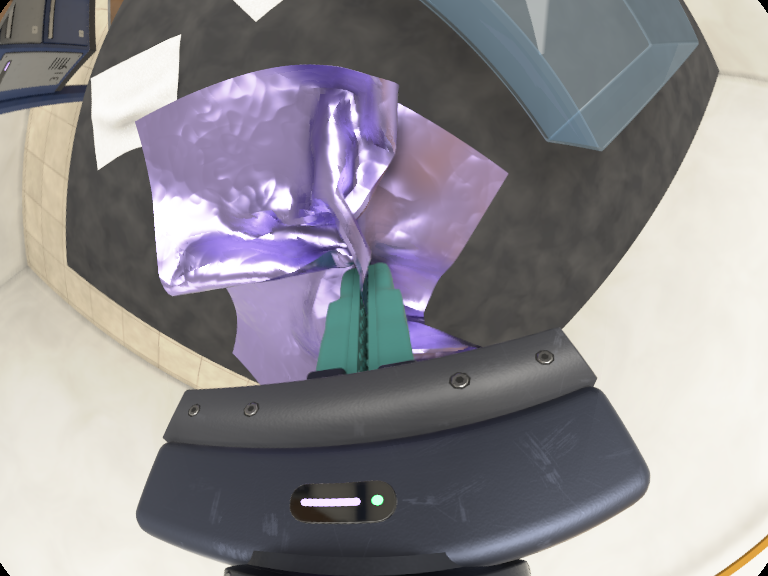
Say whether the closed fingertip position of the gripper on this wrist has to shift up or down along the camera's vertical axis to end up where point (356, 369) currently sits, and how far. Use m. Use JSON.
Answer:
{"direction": "down", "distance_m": 0.029}

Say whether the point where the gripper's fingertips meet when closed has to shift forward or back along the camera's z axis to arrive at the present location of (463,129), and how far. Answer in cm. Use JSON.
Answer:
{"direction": "forward", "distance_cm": 9.5}

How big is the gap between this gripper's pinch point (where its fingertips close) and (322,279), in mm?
27

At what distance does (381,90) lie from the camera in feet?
0.29

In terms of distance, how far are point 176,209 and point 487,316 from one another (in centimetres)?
36.1

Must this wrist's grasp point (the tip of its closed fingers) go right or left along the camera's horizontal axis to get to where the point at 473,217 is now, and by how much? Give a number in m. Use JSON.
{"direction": "right", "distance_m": 0.056}

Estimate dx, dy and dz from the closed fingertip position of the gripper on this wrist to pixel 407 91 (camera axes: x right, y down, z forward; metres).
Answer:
(0.030, -0.185, 0.074)

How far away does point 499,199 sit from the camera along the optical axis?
286 mm

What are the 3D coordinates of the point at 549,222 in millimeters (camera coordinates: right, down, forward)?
(202, -80, 301)

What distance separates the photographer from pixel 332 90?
9.9 centimetres

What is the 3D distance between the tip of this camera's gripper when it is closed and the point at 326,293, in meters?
0.03

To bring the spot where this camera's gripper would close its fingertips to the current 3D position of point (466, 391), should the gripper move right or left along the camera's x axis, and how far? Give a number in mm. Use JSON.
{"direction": "right", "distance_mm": 25}

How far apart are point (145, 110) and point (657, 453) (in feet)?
5.08

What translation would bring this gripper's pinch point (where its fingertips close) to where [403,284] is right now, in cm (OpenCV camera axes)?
(1.9, 0.1, 0.8)

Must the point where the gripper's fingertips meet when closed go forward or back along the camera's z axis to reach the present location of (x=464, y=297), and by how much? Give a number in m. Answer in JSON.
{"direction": "forward", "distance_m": 0.196}

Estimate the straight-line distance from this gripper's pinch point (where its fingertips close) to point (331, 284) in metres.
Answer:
0.02

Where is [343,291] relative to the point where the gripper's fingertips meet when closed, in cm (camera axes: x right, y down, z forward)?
(-1.0, 0.5, -2.3)

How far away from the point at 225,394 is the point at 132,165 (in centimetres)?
36.0

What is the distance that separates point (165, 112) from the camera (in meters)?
0.09

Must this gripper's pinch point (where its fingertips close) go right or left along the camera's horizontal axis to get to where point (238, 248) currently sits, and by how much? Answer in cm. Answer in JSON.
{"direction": "left", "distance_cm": 6.5}
